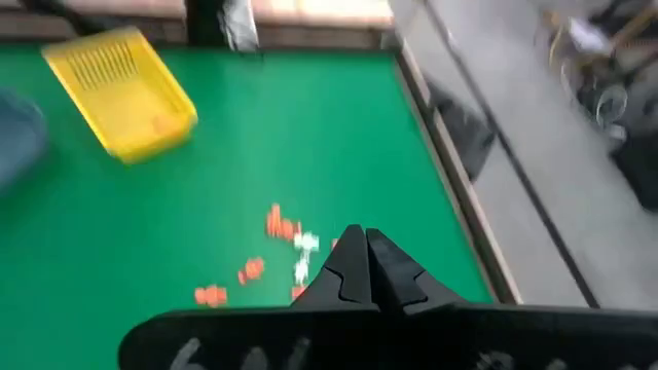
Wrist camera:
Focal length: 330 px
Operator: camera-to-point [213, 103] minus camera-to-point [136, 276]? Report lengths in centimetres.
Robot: 12.8 cm.
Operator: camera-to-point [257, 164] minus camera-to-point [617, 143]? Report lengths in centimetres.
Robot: -187.0 cm.
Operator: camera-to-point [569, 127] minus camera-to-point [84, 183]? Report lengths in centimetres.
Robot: 187.4 cm.
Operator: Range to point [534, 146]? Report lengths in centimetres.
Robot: 209.3 cm.
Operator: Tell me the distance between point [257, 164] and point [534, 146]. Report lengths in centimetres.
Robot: 213.4 cm.
